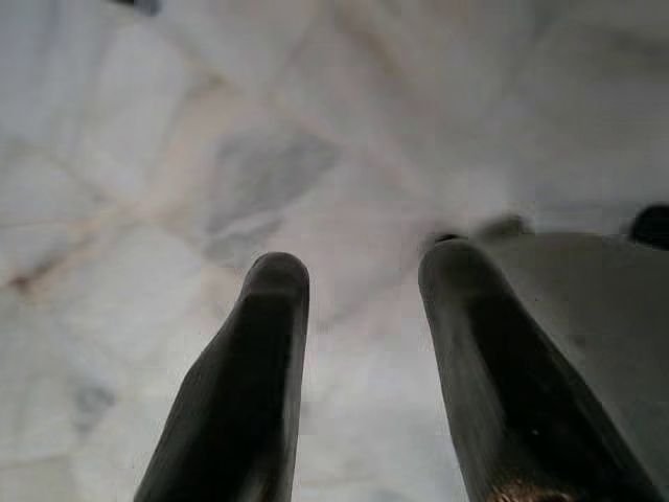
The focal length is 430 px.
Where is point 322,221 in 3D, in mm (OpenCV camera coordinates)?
(-22, -42, 619)

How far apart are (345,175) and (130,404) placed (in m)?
0.551

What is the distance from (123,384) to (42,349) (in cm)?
17.8

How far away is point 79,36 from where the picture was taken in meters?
0.810

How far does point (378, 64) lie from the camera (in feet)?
1.969

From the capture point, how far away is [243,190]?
2.085ft

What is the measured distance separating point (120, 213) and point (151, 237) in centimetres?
7.9

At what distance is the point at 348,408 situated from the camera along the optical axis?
0.641 metres

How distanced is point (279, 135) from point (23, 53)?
2.024 ft

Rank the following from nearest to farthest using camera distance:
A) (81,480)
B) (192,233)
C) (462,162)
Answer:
(462,162) → (192,233) → (81,480)

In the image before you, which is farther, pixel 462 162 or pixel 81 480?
pixel 81 480

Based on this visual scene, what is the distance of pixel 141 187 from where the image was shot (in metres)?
0.694

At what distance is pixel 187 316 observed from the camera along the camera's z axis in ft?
2.225

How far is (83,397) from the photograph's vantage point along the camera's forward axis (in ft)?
2.512

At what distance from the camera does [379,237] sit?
60.9 centimetres

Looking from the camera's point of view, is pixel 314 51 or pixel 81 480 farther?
pixel 81 480

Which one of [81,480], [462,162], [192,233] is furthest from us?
[81,480]

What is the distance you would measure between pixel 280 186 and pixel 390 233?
17.4cm

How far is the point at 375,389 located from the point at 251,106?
0.462m

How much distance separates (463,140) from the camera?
0.582 m

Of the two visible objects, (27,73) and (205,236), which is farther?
(27,73)

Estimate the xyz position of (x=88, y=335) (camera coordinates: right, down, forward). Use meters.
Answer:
(-0.446, 0.152, 0.758)

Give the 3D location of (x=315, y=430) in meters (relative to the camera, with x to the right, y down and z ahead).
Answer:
(-0.034, 0.276, 0.651)
